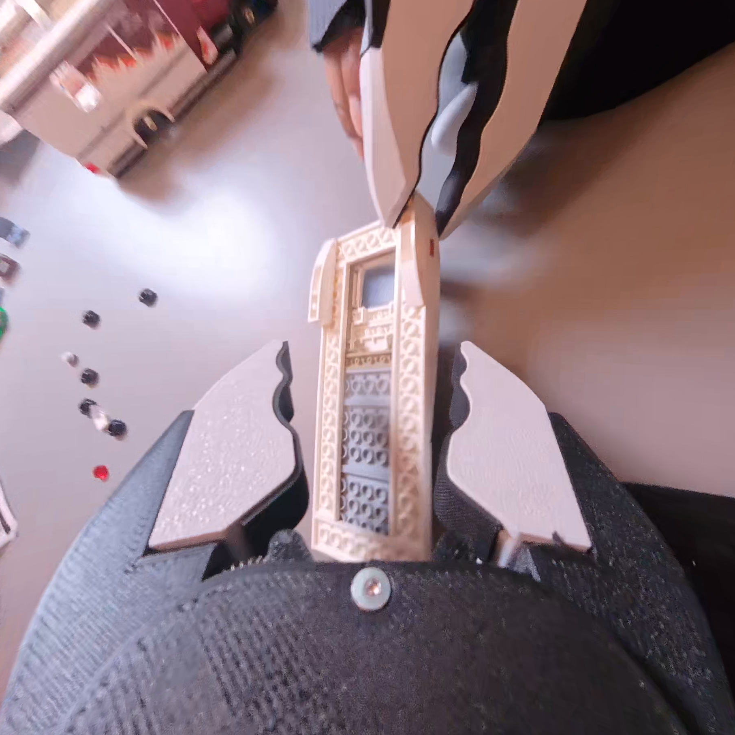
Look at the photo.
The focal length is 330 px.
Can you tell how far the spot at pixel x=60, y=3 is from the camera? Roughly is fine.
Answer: 20 centimeters
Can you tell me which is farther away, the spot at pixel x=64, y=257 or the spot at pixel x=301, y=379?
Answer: the spot at pixel x=64, y=257
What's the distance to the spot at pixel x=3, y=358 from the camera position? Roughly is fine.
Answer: 26 centimeters
